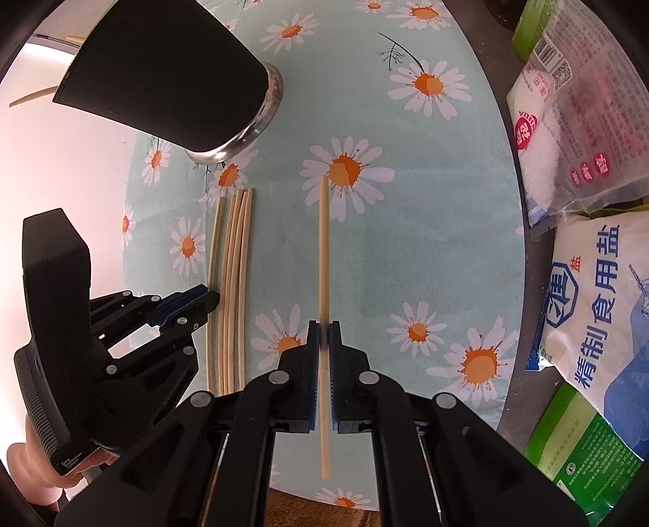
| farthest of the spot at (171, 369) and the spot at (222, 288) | The spot at (222, 288) |
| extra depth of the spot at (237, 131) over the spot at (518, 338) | 5.0cm |
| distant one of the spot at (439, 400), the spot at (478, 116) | The spot at (478, 116) |
